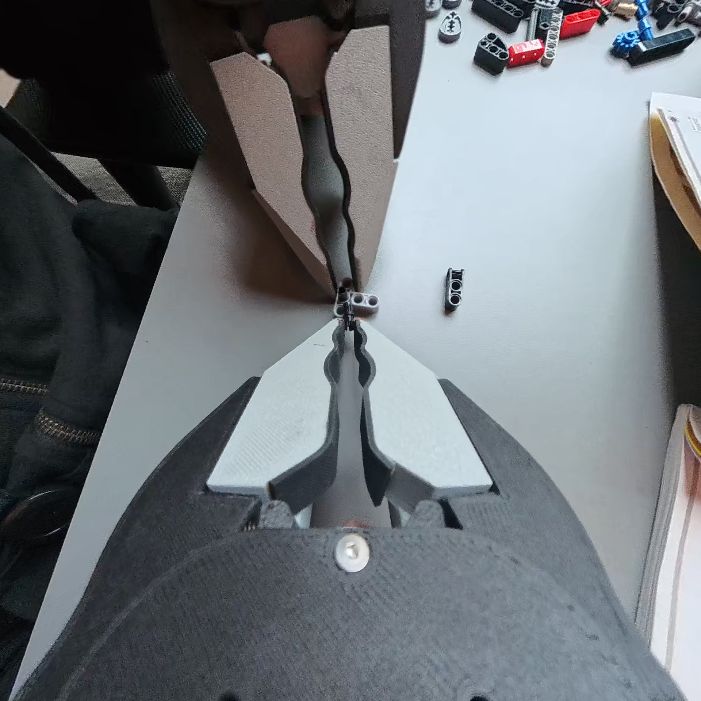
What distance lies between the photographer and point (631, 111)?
0.610ft

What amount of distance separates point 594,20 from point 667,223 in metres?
0.15

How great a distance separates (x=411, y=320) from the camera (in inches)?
6.38

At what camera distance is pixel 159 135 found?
9.37 inches

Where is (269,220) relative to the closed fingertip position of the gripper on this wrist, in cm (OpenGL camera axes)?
(-4.9, 6.6, -2.9)

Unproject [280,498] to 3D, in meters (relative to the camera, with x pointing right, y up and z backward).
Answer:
(-0.015, -0.032, -0.064)

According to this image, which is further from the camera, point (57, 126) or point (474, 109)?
point (57, 126)

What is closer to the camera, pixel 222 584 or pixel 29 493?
pixel 222 584

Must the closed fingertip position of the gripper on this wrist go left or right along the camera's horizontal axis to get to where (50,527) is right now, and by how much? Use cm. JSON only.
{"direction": "left", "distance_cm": 15.6}

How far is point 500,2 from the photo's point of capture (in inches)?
7.99

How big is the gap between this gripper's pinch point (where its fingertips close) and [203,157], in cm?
15.5

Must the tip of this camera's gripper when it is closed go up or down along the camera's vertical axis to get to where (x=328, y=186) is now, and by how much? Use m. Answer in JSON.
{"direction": "up", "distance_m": 0.089}

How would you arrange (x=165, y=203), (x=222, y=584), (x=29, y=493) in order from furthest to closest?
(x=165, y=203)
(x=29, y=493)
(x=222, y=584)

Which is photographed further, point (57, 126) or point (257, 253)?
point (57, 126)

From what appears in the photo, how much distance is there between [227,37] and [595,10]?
0.837ft

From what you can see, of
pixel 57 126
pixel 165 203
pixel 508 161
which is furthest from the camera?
pixel 165 203

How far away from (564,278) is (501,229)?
44 millimetres

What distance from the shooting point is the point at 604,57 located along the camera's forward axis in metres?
0.20

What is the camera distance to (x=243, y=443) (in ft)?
0.24

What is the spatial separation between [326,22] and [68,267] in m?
0.17

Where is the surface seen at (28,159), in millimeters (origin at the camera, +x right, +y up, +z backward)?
(-189, 112, -173)

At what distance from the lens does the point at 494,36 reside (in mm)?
196

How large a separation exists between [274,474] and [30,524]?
0.17m

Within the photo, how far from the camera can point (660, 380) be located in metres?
0.15

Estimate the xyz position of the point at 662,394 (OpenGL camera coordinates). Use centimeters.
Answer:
(15.5, -2.2, -14.6)

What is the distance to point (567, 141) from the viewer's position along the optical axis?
183 millimetres

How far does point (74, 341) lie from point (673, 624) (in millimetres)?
300
